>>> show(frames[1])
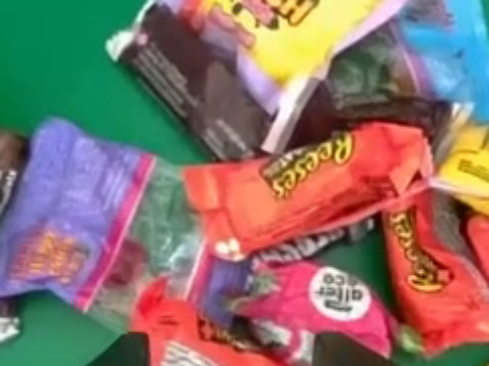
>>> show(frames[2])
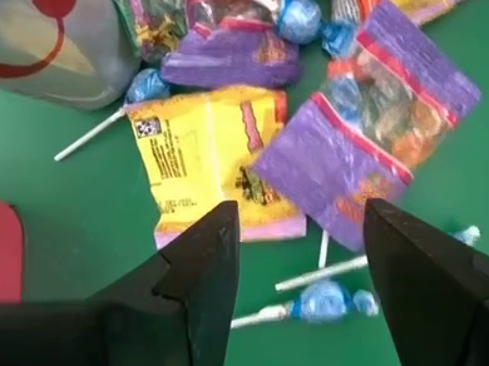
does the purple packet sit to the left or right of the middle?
right
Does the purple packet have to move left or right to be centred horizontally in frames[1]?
right
